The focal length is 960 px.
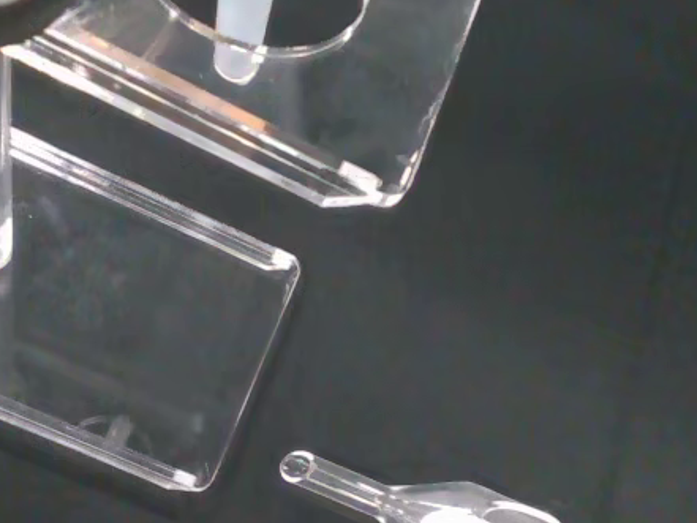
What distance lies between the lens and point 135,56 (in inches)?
6.57

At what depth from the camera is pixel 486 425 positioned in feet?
1.159

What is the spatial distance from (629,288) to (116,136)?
0.215 meters

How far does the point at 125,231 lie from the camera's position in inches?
13.63

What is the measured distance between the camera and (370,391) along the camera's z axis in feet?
1.136

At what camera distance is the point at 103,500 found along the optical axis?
0.992 feet

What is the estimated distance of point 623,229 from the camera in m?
0.415

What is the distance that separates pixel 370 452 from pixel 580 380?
0.094m

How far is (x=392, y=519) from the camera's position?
0.323 m

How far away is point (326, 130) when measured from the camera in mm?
171

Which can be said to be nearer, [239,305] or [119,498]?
[119,498]

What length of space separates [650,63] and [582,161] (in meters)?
0.076

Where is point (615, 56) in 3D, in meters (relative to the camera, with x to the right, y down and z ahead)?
(0.125, -0.096, 0.461)

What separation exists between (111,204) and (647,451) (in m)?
0.221

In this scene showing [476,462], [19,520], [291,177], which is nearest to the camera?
[291,177]

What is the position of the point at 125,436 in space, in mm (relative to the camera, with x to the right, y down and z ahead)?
(-73, 57, 313)

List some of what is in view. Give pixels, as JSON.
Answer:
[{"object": "stem", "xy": [244, 13]}]
